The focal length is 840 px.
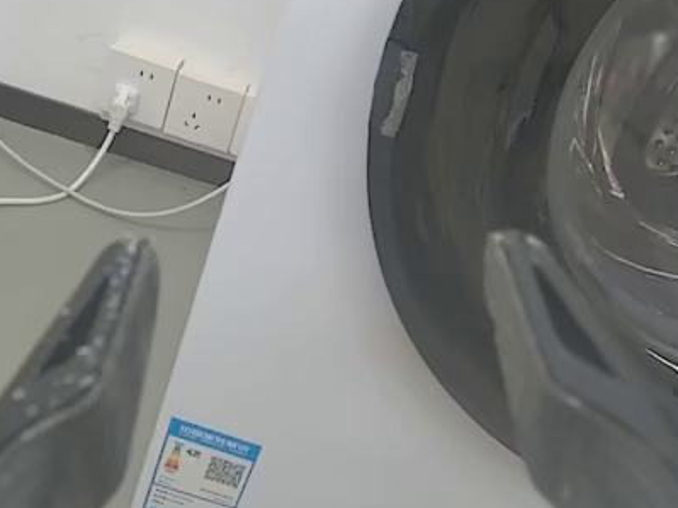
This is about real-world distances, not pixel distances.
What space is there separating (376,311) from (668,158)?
0.200 m

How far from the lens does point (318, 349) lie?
21.92 inches

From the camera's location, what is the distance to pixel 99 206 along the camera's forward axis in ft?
3.589

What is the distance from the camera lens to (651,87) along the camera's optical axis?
0.463 m

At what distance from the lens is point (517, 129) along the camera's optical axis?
442mm

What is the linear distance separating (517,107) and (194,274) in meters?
0.659

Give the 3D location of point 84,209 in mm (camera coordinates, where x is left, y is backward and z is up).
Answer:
(333, -1084, 59)

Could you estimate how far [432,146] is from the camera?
1.434 feet

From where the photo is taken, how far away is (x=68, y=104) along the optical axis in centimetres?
120.1

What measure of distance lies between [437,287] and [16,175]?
796mm

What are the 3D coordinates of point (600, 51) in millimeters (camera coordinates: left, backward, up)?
(-139, -436, 108)

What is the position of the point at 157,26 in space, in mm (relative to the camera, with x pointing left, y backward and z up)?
(248, -1115, 310)

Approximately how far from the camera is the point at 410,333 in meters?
0.498

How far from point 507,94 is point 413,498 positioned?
338 millimetres

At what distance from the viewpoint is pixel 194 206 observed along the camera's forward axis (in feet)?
3.848

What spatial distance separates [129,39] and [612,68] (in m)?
0.835

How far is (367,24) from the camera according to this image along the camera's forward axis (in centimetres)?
42.5
